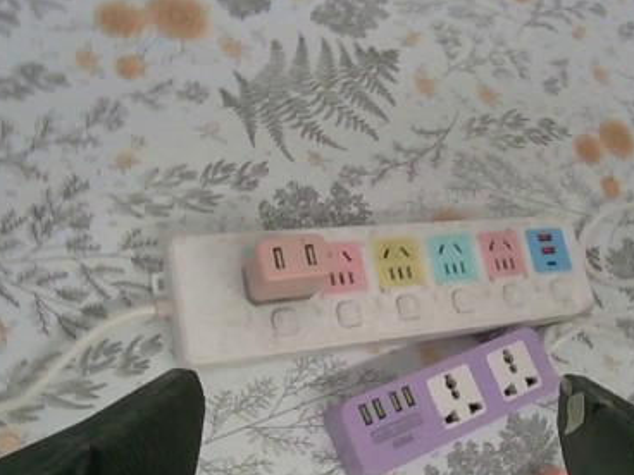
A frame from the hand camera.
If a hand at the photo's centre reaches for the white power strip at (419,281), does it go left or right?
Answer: right
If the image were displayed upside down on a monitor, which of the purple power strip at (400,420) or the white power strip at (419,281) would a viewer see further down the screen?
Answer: the white power strip
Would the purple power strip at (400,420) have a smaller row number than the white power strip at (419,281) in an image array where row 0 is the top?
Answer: no
